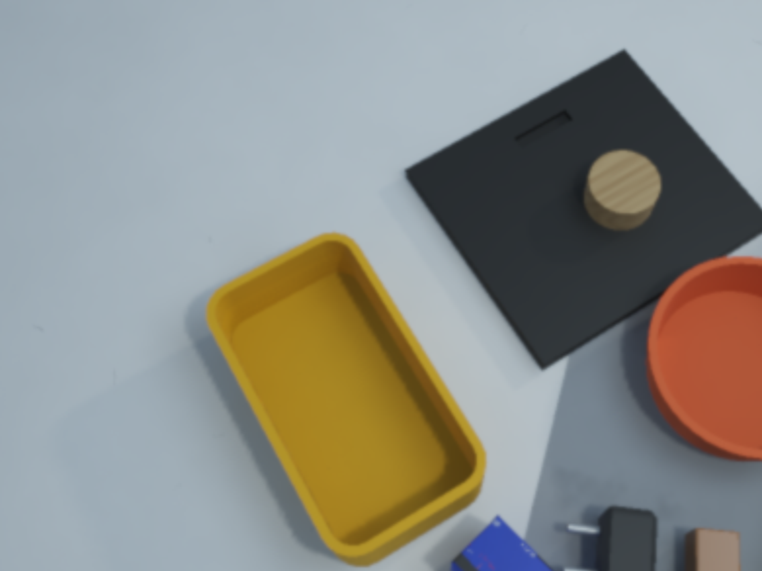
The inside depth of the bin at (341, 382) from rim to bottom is 38 mm.
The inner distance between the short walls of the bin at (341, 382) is 131 mm.
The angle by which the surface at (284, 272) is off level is 89°.
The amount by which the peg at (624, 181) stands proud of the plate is 19 mm.
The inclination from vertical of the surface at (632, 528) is 90°.
